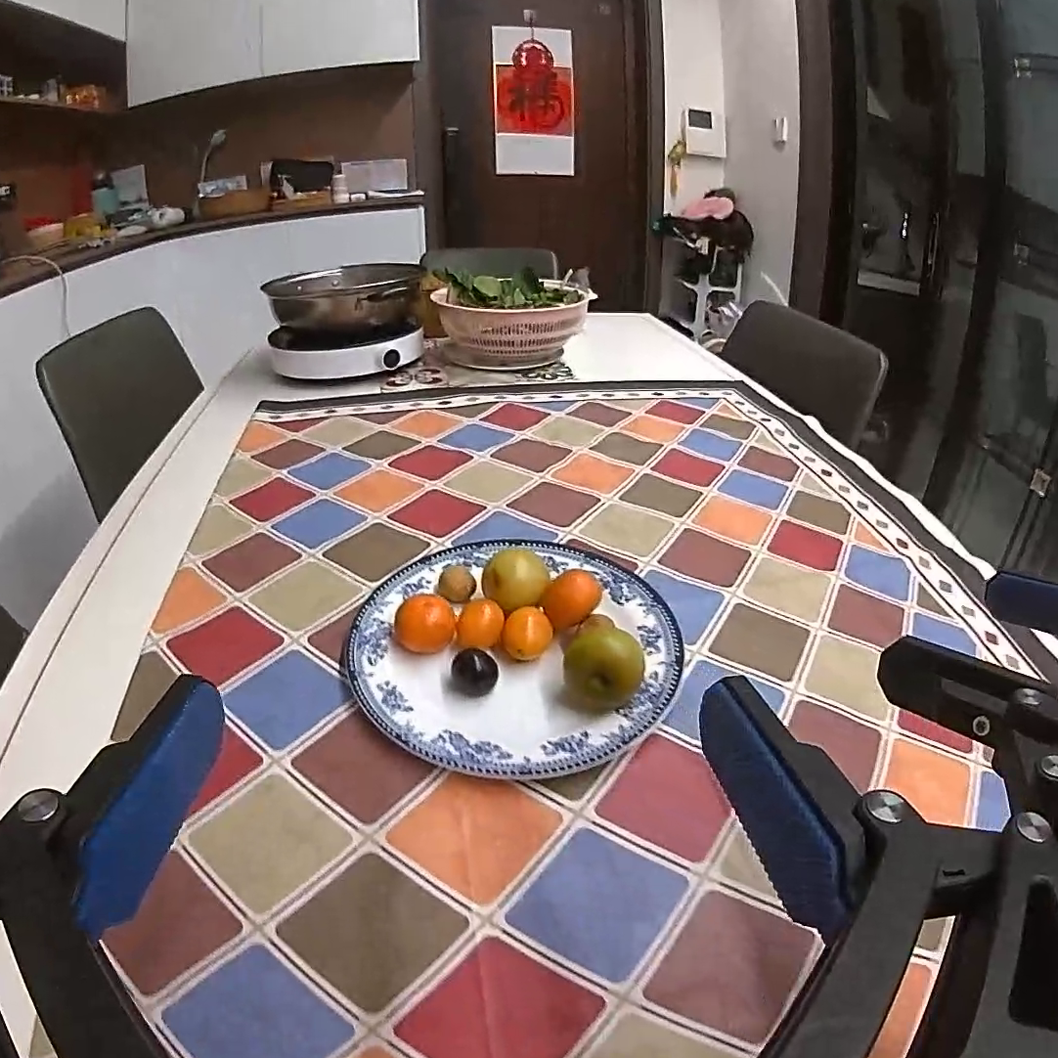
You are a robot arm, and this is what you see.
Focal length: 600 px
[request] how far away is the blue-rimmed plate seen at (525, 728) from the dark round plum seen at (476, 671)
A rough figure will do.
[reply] 2 inches.
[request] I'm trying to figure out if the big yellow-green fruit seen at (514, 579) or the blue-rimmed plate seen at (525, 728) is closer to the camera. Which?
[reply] The blue-rimmed plate.
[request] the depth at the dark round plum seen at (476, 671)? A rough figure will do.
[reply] 14 inches.
